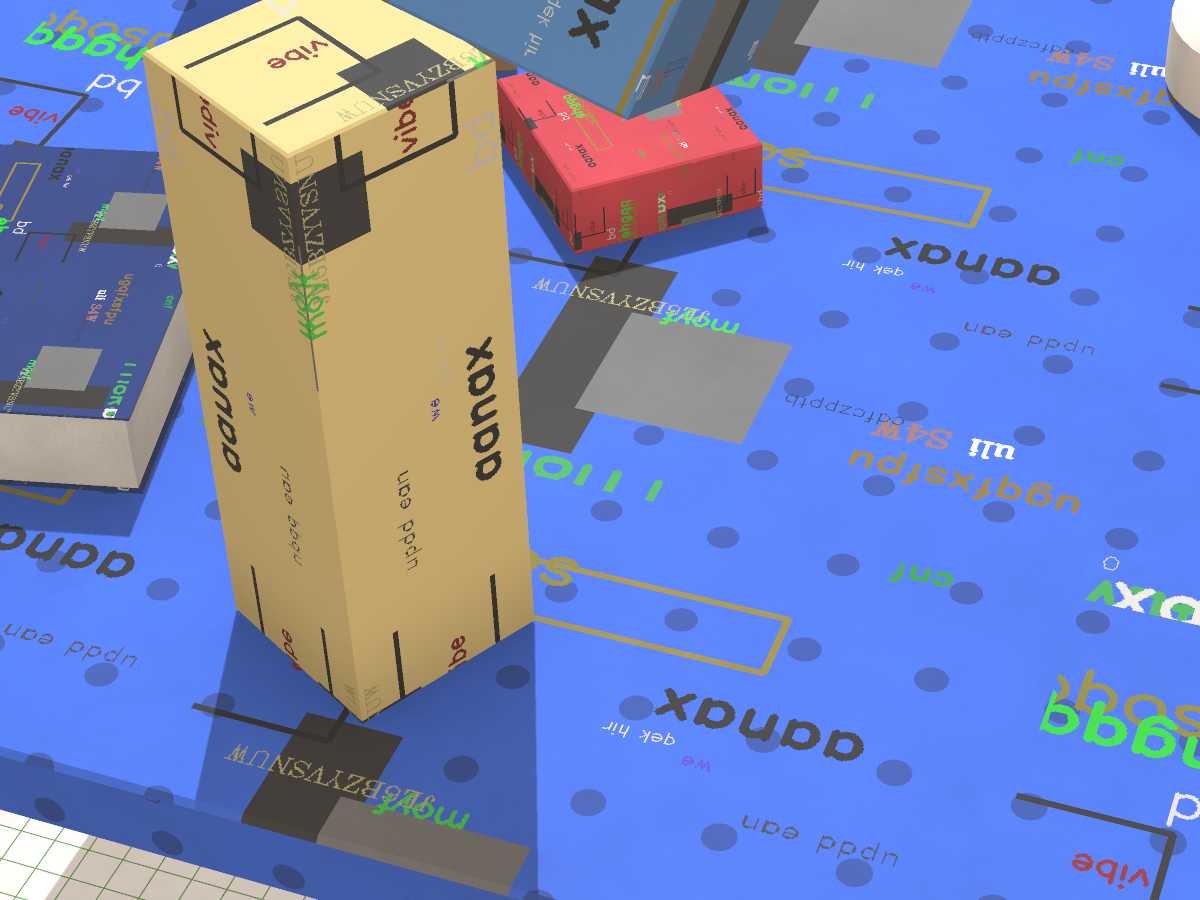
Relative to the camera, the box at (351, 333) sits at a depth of 73cm.
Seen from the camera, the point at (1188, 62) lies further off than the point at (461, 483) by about 24cm.
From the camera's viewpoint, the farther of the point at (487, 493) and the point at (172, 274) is the point at (172, 274).
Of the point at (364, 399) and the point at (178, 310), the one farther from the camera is the point at (178, 310).
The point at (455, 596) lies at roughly 81cm from the camera.
